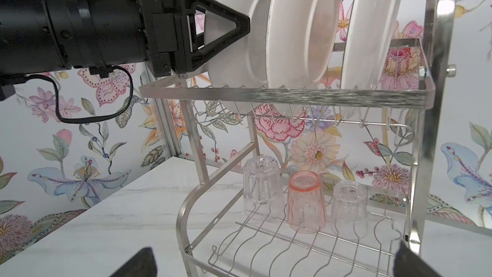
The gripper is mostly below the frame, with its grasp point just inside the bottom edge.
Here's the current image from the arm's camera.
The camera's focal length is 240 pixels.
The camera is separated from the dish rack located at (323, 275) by 0.406 m.
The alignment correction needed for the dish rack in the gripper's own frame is 0.089 m right and 0.311 m down.
